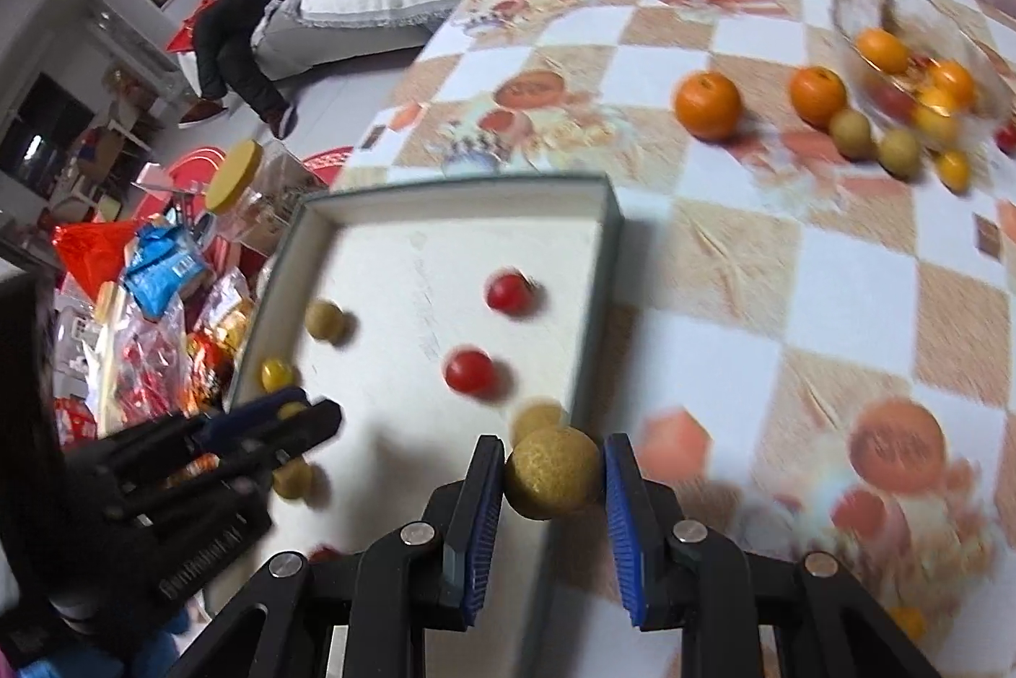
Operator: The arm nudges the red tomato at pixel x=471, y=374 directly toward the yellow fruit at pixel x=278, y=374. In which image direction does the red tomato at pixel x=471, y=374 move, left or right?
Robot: Left
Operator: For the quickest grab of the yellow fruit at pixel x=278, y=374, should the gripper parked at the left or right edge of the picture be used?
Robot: Left
